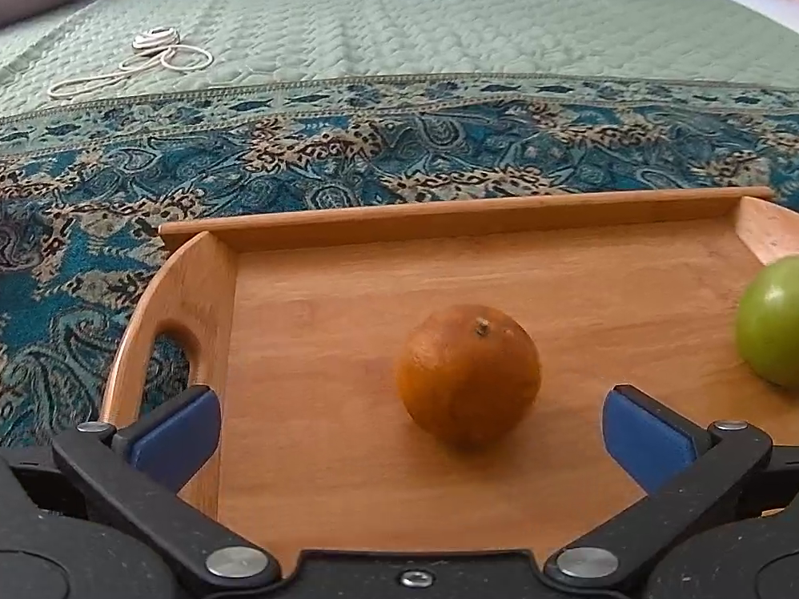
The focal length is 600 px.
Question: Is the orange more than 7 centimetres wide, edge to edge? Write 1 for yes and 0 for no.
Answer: 0

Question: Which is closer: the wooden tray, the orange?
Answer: the orange

